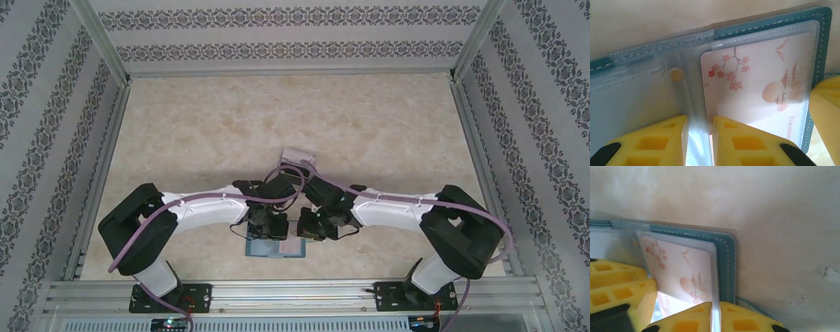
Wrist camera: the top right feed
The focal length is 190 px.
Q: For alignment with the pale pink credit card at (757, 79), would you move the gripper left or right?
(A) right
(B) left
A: A
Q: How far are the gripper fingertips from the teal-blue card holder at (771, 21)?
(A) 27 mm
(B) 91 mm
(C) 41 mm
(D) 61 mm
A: D
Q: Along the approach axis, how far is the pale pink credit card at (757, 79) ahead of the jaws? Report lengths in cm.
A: 0.8 cm
